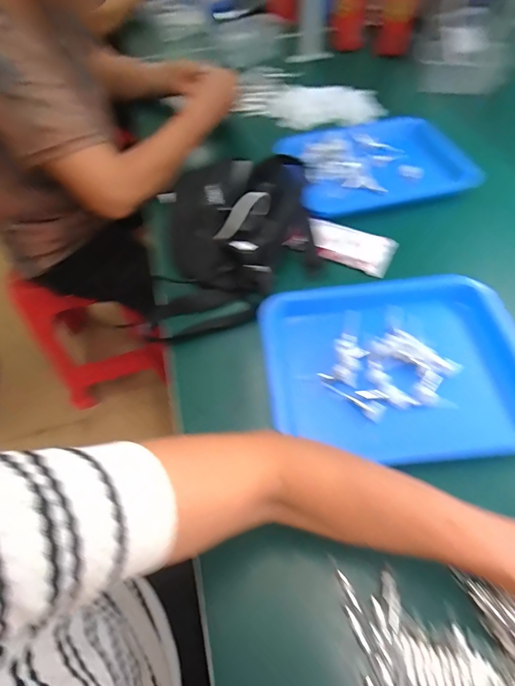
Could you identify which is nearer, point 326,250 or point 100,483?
point 100,483

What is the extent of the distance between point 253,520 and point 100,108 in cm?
81.8

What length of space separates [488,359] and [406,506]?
0.235m

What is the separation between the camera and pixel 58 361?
151.8cm

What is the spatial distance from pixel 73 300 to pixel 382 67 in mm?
929

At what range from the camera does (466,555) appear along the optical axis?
28.3cm

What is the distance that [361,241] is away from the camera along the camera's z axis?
0.567 m

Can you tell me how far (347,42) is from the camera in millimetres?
975

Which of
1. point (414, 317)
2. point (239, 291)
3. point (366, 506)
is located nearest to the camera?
point (366, 506)

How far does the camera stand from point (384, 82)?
0.899 meters

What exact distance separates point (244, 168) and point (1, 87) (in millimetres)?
361

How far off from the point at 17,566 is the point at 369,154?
752 mm

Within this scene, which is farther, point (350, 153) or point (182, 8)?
point (182, 8)

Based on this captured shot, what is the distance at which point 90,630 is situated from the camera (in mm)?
270

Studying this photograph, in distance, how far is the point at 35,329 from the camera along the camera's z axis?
1422 mm

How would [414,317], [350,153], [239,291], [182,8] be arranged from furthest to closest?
[182,8]
[350,153]
[239,291]
[414,317]

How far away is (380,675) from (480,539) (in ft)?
0.432

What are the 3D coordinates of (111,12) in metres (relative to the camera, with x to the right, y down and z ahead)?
(-0.426, -0.963, 1.128)

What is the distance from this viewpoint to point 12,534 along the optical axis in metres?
0.157

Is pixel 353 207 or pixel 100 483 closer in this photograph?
pixel 100 483

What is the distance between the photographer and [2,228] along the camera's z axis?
2.511 ft

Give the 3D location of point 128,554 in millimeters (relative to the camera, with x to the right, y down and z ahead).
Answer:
(-63, 104, 190)

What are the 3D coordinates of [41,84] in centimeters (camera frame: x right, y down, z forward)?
(-31.4, -37.7, 56.3)
